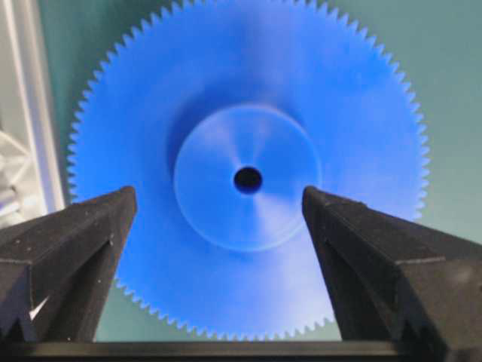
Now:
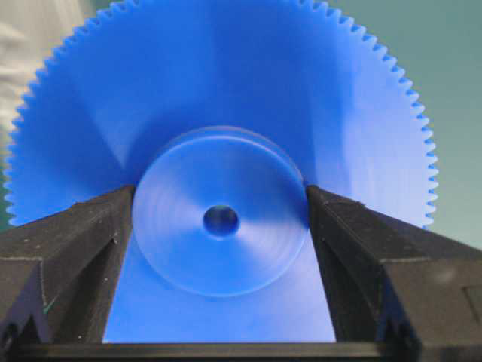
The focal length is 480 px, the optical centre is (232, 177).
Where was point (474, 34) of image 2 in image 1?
out of view
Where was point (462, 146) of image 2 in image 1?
[451, 26]
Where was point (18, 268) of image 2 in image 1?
on the gripper
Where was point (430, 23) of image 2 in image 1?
out of view
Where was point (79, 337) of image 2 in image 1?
on the gripper
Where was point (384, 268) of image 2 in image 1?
on the gripper
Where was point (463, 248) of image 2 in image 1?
on the gripper
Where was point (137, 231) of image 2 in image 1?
moved
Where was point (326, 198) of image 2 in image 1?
on the gripper
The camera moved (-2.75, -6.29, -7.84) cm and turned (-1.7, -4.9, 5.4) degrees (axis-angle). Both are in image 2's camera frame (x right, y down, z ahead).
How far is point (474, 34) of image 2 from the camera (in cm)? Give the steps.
Same point in image 1: out of view, so can't triangulate
Estimated depth ≈ 26.1 cm
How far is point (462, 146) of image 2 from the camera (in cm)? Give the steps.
Same point in image 1: (451, 26)
Lens distortion: small
Corrected for the turn = (451, 26) rotated by (1.7, 4.9, -5.4) degrees = (488, -20)
Disparity in y = -20 - 146 = -166 px
Pixels from centre = -20 - 177 = -197 px
Depth = (focal length × move down - pixels from centre × move ahead) / disparity = (480 × (-6.29) - (-197) × (-7.84)) / (-166) = (-3019.2 - 1544.48) / (-166) = -4563.68 / (-166) = 27.5 cm
